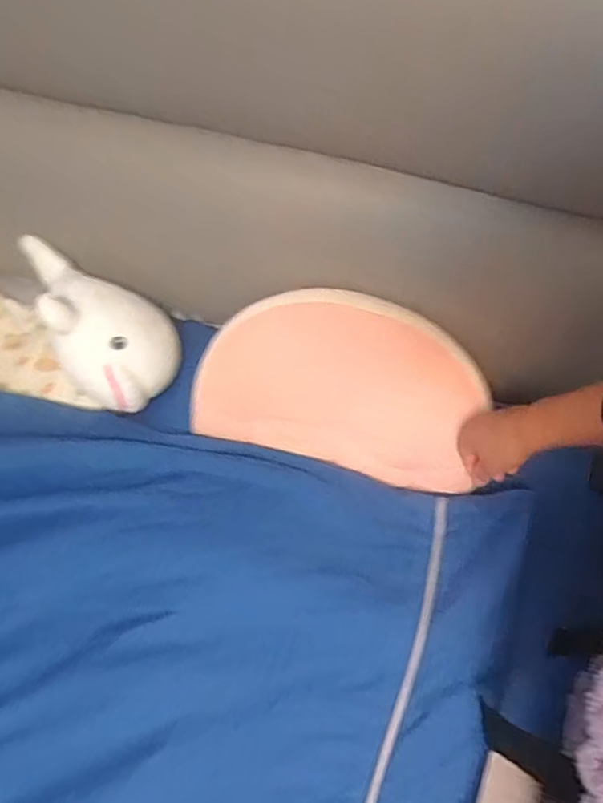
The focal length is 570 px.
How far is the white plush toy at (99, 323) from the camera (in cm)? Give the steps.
Endpoints: (20, 250), (181, 343)
Physical size ≈ 25.3 cm
Size in pixels = √((181 - 20)² + (343 - 250)²) = 186 px
Distance from the camera = focal length · physical size / size in pixels = 570 · 25.3 / 186 = 77.5 cm
